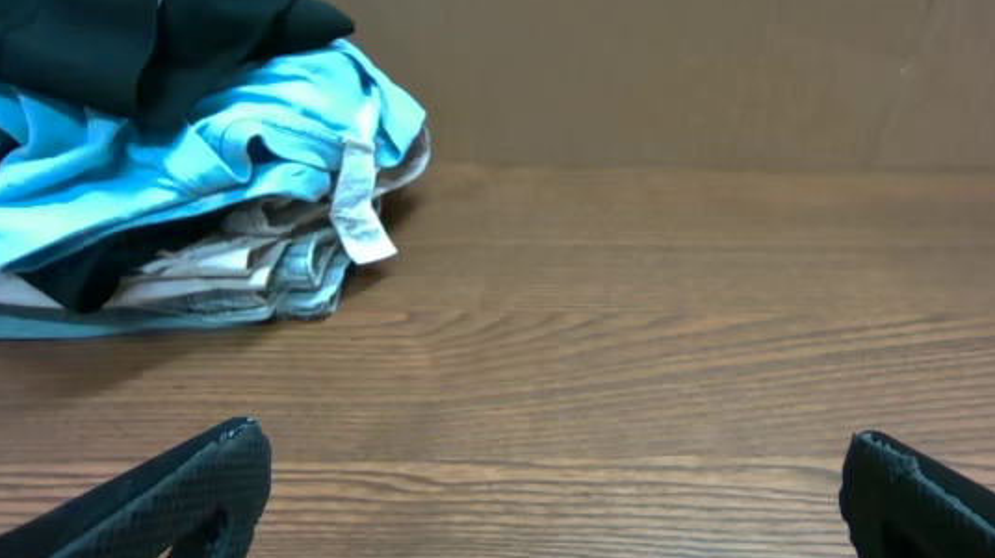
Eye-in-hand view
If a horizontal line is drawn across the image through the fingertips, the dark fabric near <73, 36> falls above it.
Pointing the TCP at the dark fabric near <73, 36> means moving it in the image up.
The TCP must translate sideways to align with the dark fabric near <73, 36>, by 22.5 cm to the left.
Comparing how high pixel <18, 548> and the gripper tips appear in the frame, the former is lower.
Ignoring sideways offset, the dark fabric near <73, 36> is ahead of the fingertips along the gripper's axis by 21.7 cm.
